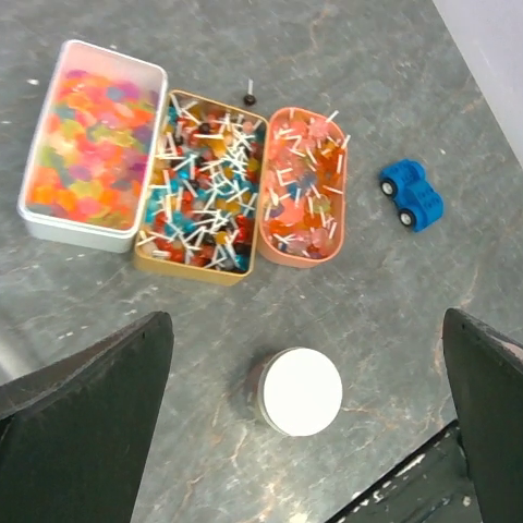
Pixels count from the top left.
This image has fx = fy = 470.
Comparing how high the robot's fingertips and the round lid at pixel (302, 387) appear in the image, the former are higher.
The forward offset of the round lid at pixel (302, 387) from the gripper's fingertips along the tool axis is 4.5 inches.
